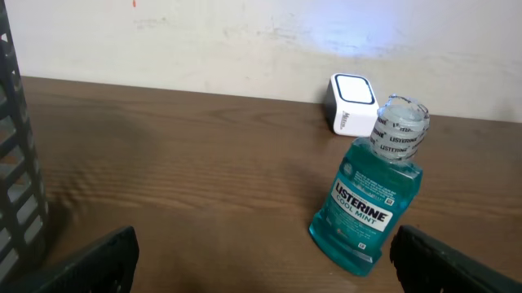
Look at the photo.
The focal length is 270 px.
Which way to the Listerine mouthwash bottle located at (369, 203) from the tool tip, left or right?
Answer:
right
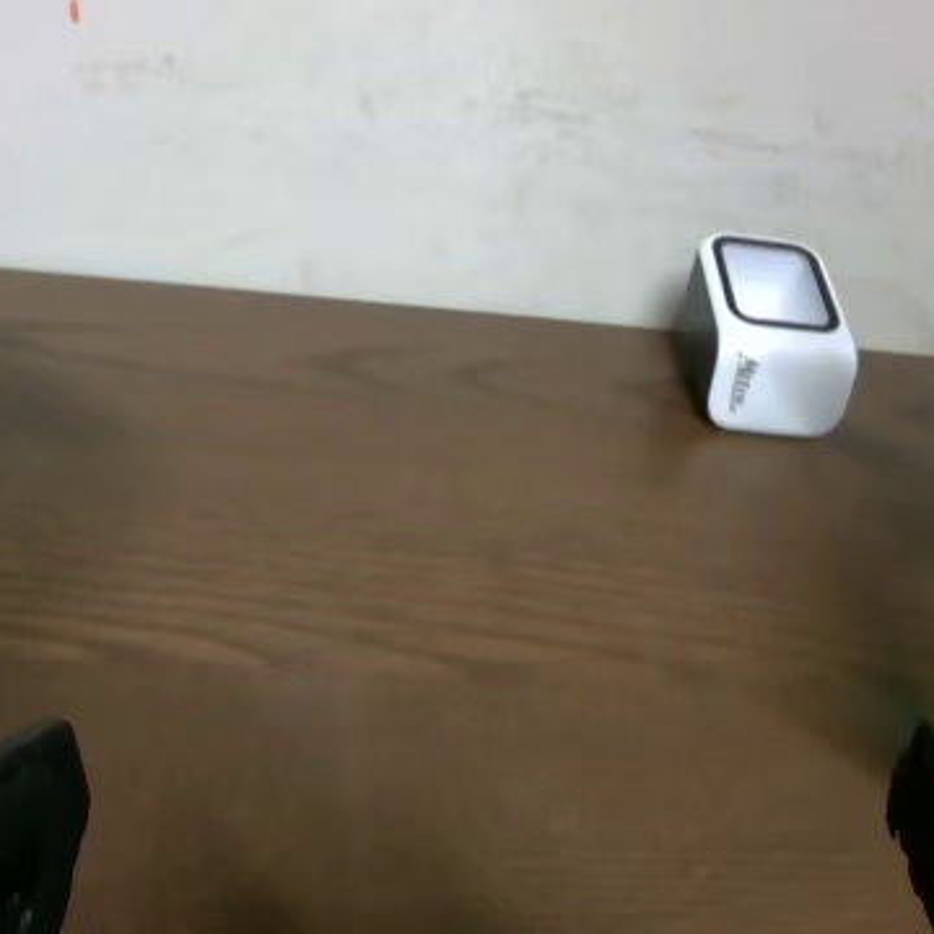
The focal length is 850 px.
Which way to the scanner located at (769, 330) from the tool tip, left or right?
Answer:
right
